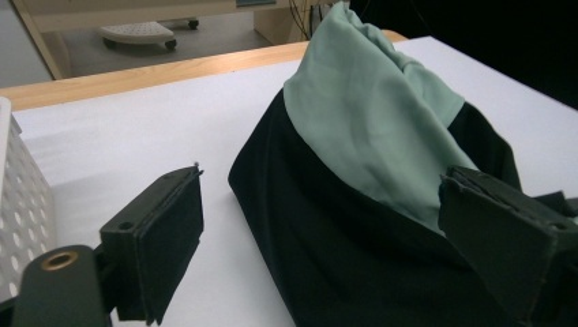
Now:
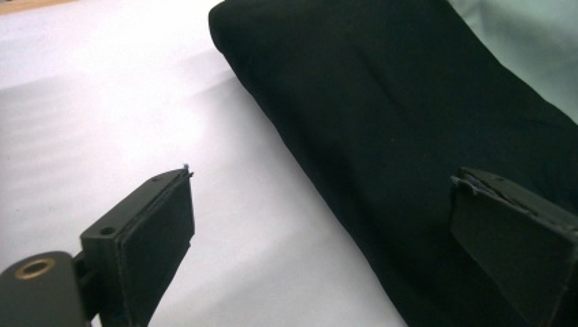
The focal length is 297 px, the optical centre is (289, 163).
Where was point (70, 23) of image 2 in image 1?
[117, 116]
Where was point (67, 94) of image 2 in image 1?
[118, 192]
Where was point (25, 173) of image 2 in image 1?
hidden
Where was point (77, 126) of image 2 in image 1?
hidden
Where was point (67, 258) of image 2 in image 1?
on the gripper
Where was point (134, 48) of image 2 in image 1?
[173, 147]
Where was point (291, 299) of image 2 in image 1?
out of view
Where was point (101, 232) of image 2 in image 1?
on the gripper
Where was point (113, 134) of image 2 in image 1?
hidden
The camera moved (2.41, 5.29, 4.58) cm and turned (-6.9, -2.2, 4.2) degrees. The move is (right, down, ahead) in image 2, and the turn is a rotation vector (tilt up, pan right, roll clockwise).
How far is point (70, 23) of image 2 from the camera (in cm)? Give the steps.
In image 1: (117, 116)
Lens distortion: small
Without the rotation = (117, 116) rotated by (6.9, 2.2, -4.2) degrees = (124, 92)
Disparity in y = 92 − 23 = 69 px
Pixels from centre = 92 − 163 = -71 px
Depth = (focal length × move down − pixels from centre × move ahead) / disparity = (297 × 5.29 − (-71) × 4.58) / 69 = (1571.13 − (-325.18)) / 69 = 1896.31 / 69 = 27.5 cm
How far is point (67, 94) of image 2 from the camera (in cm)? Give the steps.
In image 1: (118, 192)
Lens distortion: small
Without the rotation = (118, 192) rotated by (6.9, 2.2, -4.2) degrees = (135, 168)
Disparity in y = 168 − 94 = 74 px
Pixels from centre = 168 − 163 = 5 px
Depth = (focal length × move down − pixels from centre × move ahead) / disparity = (297 × 5.29 − 5 × 4.58) / 74 = (1571.13 − 22.9) / 74 = 1548.23 / 74 = 20.9 cm
